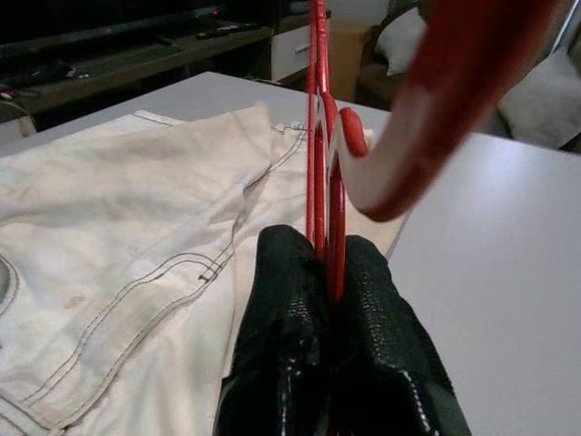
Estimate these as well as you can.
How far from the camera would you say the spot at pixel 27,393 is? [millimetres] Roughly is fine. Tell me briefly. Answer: Around 221 mm.
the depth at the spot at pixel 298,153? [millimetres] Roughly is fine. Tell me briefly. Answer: 469 mm from the camera.
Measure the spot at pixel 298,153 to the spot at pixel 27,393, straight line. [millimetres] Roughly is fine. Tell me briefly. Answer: Looks like 353 mm.
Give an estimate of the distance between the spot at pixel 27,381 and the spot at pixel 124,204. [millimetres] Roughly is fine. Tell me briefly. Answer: About 165 mm.
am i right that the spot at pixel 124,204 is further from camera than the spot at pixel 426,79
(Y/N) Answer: Y
